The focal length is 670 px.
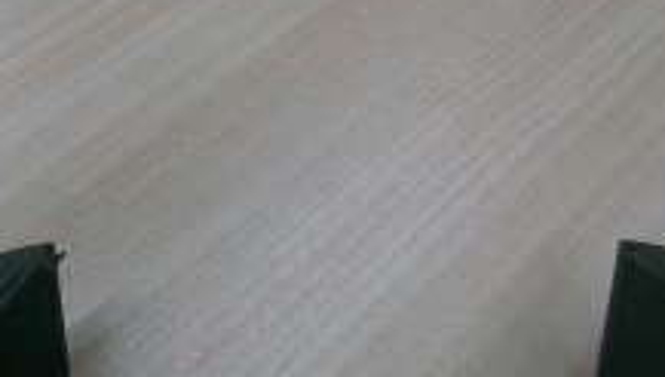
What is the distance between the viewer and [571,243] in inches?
4.63

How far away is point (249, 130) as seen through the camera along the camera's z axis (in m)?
0.125

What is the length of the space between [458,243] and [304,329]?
0.101 ft

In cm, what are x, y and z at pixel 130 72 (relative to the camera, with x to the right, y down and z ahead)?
(-4.0, -2.3, 13.1)

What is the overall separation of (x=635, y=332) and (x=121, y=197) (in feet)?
0.272

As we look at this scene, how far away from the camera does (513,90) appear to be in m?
0.135

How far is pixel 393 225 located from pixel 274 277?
0.075 feet

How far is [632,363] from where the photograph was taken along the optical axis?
8.5cm

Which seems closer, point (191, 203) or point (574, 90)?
point (191, 203)

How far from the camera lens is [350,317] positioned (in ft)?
0.351

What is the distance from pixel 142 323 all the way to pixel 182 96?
0.046 meters

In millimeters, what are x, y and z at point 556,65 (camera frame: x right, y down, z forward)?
(45, -24, 139)

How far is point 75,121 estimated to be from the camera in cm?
12.3

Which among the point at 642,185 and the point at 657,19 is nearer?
the point at 642,185

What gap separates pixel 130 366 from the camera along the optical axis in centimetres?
10.0

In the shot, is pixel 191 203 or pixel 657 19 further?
pixel 657 19

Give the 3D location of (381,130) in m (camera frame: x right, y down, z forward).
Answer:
(0.009, -0.011, 0.127)

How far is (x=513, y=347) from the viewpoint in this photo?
0.350 ft

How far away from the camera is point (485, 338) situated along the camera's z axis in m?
0.107

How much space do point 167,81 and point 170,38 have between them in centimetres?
1.1
